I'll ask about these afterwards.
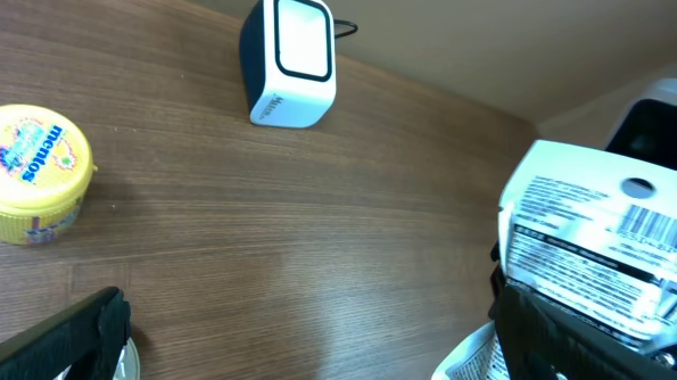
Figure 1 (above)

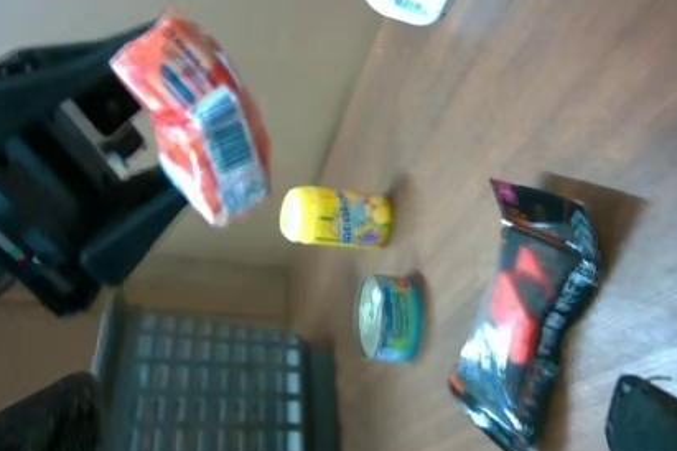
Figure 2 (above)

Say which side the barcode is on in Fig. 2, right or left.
left

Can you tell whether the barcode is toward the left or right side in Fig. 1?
right

